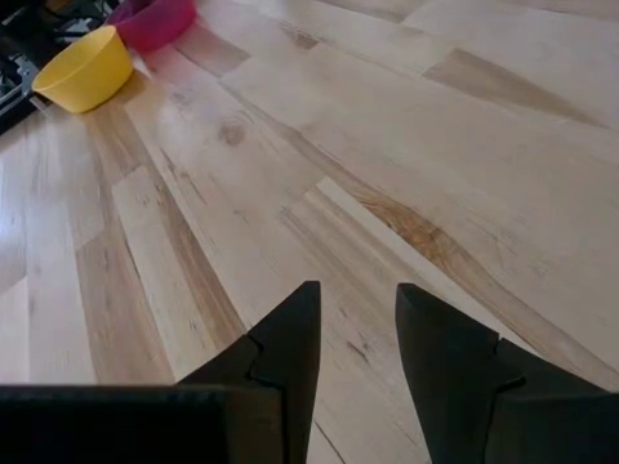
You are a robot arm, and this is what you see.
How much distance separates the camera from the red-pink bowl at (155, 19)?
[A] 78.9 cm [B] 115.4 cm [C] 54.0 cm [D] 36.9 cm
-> [C] 54.0 cm
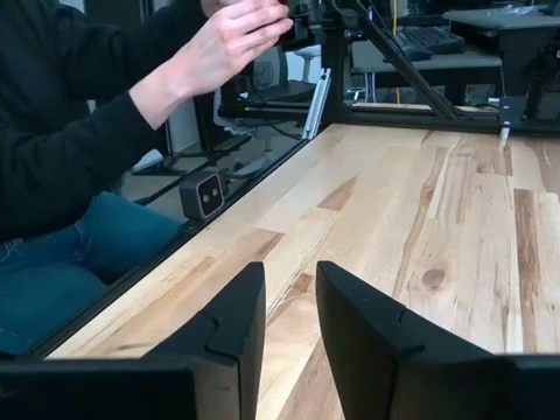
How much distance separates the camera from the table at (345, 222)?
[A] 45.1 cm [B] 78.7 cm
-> [A] 45.1 cm
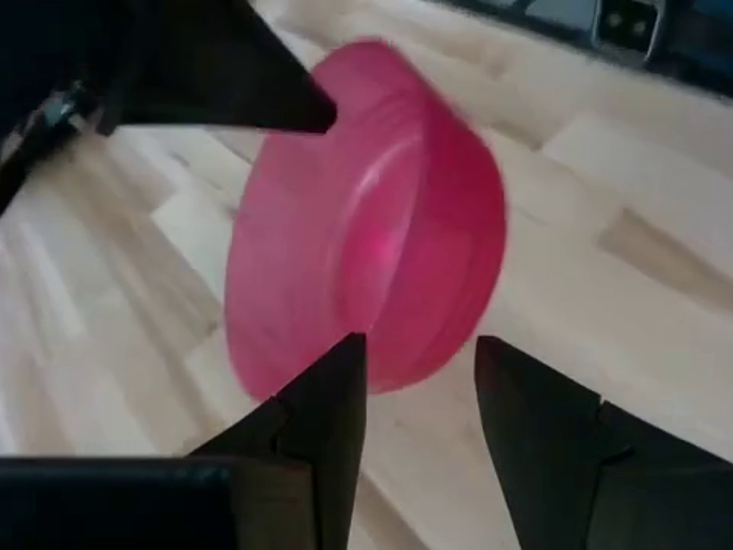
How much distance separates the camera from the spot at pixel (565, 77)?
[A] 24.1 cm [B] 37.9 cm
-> [B] 37.9 cm
